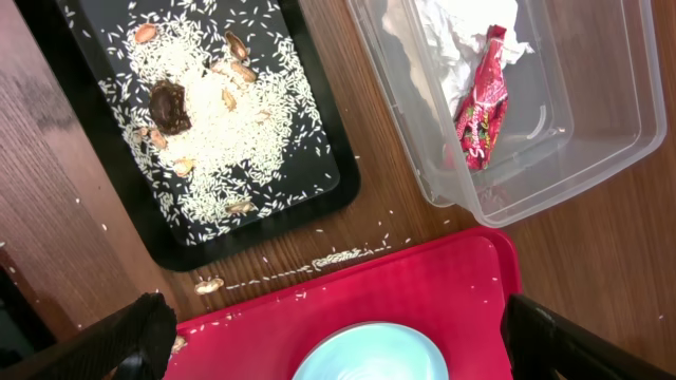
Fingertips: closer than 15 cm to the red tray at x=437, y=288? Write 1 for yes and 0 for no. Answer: 0
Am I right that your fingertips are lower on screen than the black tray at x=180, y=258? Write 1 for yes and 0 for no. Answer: 1.
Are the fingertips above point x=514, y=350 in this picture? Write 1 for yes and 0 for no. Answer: 1.
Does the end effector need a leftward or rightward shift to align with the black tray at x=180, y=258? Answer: Left.
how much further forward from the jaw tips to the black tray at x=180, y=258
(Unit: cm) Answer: Approx. 18.0 cm.
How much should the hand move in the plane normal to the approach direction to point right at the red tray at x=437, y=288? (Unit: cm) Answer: 11.2 cm to the right; 19.4 cm down.
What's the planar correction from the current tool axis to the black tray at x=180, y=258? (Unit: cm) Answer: 14.3 cm to the left; 11.9 cm down.
